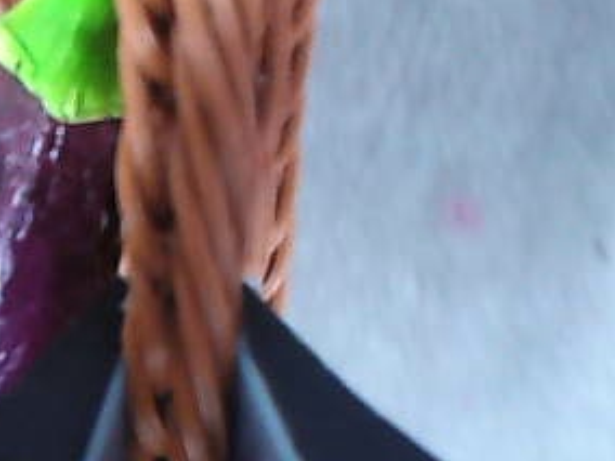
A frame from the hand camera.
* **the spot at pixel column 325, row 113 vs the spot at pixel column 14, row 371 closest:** spot at pixel column 14, row 371
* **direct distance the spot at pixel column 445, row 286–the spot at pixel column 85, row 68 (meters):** 0.176
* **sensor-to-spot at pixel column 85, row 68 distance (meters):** 0.140
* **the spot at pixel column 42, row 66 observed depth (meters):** 0.139
